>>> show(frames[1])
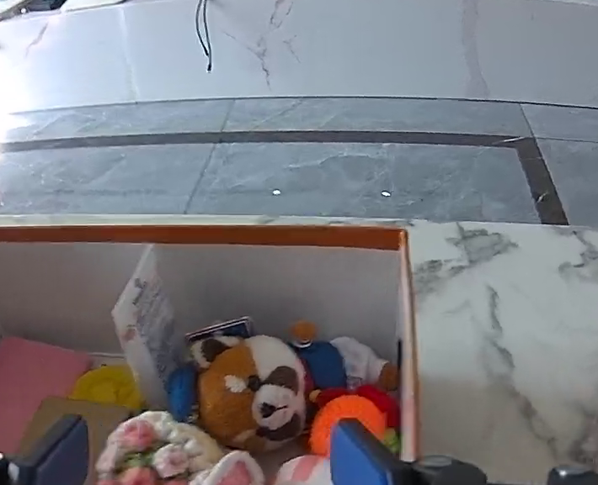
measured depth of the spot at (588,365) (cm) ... 41
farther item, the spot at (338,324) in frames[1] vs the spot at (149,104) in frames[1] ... spot at (149,104) in frames[1]
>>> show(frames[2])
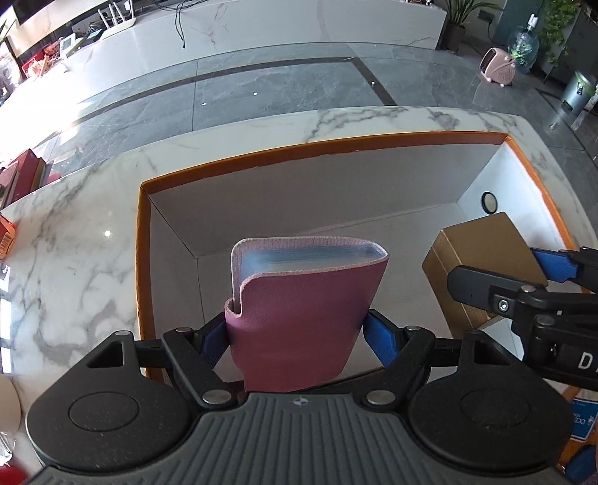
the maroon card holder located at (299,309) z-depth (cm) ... 11
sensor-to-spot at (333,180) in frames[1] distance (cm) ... 137
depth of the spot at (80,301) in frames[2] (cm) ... 23
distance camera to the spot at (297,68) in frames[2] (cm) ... 105
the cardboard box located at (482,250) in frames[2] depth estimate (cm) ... 13
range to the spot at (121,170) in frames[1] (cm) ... 147
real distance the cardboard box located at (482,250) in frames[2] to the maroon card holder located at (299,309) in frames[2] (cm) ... 10
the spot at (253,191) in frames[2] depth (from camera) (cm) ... 18
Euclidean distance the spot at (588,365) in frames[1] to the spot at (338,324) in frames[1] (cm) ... 18
